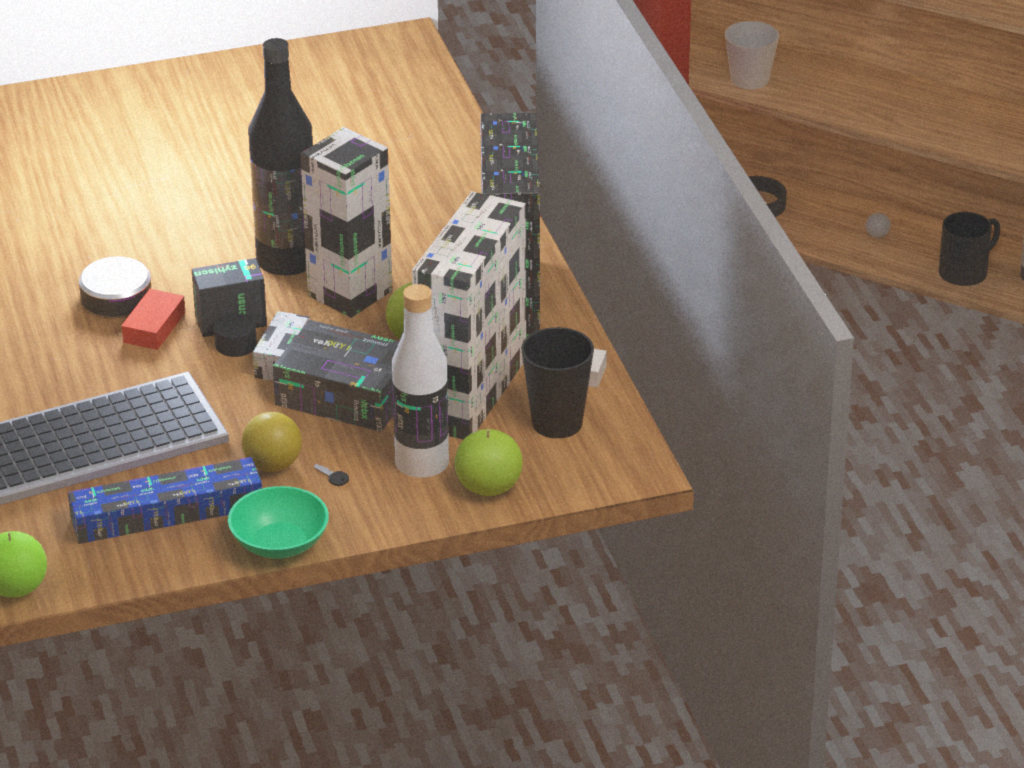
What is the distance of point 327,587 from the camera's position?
4.660 meters

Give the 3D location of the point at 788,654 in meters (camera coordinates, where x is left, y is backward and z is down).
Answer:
(-0.330, -3.982, 0.323)

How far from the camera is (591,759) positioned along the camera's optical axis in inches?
172.37

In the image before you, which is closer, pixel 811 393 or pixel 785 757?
pixel 811 393

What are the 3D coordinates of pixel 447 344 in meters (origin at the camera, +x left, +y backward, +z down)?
(0.071, -3.687, -0.044)

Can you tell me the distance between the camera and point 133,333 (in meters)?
3.898

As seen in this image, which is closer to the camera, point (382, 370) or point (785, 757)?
point (382, 370)

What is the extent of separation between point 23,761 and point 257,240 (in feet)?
2.734

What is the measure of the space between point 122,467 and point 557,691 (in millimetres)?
972

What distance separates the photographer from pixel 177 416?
3770 mm

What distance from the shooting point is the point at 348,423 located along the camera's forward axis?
3784 mm

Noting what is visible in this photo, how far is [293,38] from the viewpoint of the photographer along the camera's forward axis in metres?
4.463

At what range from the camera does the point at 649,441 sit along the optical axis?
375.6 cm

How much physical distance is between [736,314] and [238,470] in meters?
0.656

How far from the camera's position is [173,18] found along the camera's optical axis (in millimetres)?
4391

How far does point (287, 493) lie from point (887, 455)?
148.4 cm
